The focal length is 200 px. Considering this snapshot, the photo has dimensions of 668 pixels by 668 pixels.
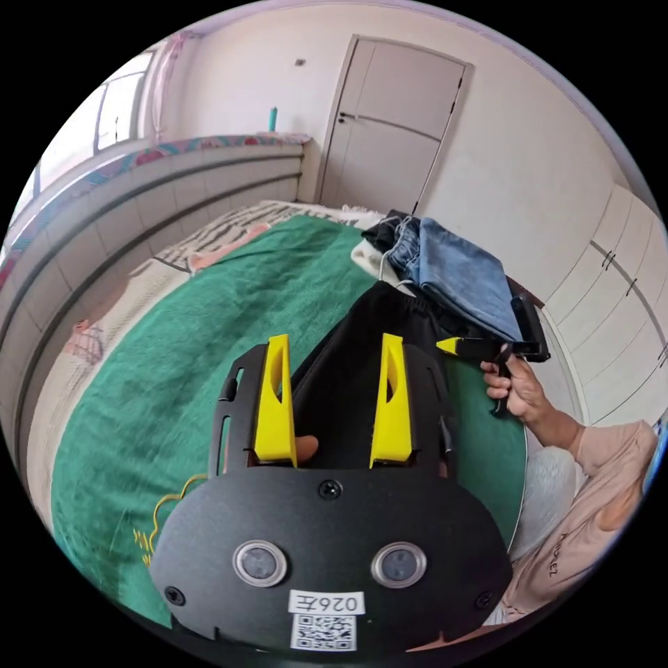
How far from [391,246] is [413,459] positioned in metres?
0.529

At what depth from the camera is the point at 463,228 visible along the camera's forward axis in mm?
1912

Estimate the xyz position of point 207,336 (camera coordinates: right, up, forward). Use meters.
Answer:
(-0.237, 0.008, 0.319)

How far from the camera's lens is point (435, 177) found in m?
1.591

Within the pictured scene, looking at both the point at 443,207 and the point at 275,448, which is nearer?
the point at 275,448

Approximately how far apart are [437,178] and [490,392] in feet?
8.062

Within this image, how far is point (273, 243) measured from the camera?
20.75 inches

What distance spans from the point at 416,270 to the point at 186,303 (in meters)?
0.534

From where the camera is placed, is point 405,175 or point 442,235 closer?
point 442,235

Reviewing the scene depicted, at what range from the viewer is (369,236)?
0.513 meters

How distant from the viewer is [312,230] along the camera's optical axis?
2.047ft

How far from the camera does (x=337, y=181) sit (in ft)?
6.406

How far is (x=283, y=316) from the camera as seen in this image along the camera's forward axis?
0.386 meters

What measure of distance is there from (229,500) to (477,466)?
41.1 centimetres

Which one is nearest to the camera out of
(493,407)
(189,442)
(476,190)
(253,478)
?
(253,478)

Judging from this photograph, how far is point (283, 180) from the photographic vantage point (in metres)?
1.745

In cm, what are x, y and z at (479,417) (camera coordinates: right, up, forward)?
(29.4, -15.7, 32.3)

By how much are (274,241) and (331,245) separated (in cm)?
18.1

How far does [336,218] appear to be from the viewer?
2.441 feet

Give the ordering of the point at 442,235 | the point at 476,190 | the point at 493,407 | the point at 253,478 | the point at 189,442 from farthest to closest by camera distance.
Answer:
the point at 476,190
the point at 442,235
the point at 493,407
the point at 189,442
the point at 253,478

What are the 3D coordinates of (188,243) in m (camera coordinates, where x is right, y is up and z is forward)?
(-0.501, 0.330, 0.509)

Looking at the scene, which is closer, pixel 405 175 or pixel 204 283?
pixel 204 283

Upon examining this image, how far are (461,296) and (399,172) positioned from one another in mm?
2238
